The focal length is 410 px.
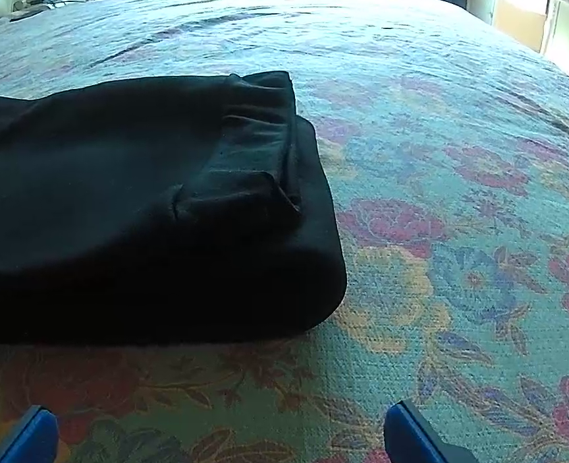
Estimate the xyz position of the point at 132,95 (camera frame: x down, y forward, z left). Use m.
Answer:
(-0.101, 0.265, 0.104)

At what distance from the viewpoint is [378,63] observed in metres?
0.537

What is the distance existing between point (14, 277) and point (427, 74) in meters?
0.548

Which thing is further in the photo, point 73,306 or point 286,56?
point 286,56

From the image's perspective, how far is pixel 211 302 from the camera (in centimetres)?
17.1

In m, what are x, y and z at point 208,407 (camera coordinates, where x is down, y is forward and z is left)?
(0.072, 0.153, 0.030)

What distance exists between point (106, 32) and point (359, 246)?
0.774 metres

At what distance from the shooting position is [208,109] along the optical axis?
252mm

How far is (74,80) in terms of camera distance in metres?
0.488

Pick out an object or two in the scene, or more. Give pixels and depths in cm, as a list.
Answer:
- gathered waistband [255, 128]: 23.1 cm
- floral bedspread [451, 275]: 22.3 cm

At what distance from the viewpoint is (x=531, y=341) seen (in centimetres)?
18.9

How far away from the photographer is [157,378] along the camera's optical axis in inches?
6.34

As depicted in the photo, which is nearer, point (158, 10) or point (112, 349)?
point (112, 349)

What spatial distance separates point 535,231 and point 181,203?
0.835 ft

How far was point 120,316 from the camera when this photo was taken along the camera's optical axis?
16.6cm

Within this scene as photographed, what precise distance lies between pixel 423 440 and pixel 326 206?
131 millimetres

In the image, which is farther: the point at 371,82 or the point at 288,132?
the point at 371,82

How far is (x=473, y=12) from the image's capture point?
254.6 cm
